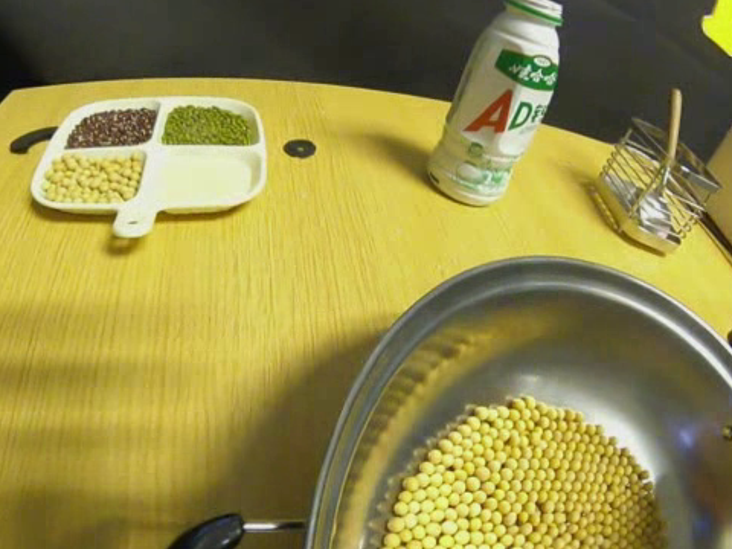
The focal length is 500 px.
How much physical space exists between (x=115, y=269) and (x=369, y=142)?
25.9 cm

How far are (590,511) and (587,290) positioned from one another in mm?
124

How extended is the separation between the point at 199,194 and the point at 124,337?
12.1cm

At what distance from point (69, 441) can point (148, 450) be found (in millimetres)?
36

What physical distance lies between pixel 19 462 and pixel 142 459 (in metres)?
0.056

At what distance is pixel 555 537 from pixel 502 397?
0.085 m

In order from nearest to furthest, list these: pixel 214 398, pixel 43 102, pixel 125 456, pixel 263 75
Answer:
pixel 125 456
pixel 214 398
pixel 43 102
pixel 263 75

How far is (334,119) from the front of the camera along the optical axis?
17.31 inches

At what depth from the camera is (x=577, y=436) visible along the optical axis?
0.780ft

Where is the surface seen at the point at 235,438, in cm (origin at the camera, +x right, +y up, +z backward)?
(-5.4, -8.0, -19.2)

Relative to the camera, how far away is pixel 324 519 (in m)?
0.118

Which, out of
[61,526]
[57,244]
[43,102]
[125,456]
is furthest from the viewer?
[43,102]

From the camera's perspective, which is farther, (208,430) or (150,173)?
(150,173)

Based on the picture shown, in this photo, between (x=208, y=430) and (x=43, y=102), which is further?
(x=43, y=102)

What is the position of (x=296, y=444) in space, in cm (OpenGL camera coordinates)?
(-2.8, -8.3, -19.8)

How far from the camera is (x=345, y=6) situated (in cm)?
48.6

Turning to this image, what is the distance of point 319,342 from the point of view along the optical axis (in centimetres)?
24.4

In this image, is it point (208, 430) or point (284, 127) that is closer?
point (208, 430)

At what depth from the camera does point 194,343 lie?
0.730ft

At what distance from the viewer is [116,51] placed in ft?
1.401

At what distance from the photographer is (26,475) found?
149 millimetres

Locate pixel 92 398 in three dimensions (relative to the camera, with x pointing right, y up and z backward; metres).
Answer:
(-0.120, -0.061, -0.185)

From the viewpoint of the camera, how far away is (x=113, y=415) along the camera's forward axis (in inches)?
7.19
